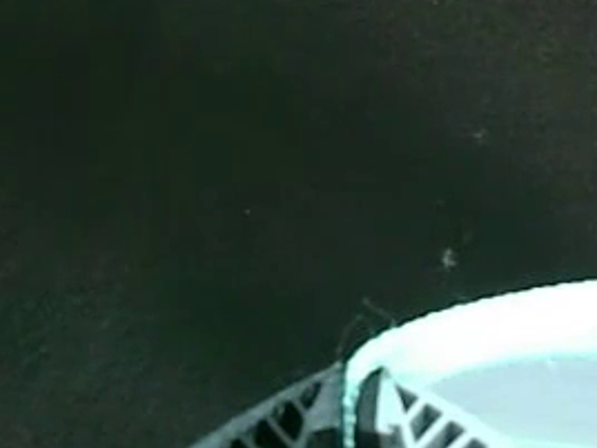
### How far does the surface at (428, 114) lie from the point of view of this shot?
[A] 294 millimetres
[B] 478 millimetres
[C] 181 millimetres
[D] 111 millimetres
A

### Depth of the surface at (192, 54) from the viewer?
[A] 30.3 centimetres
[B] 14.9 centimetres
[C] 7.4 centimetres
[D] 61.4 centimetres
A

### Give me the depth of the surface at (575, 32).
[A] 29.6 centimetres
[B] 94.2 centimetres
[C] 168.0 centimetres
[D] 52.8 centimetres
A

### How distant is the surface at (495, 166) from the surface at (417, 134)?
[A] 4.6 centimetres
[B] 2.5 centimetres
B

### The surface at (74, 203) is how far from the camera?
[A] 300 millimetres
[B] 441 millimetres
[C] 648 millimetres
A

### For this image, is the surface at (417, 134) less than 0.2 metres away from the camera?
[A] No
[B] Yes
A

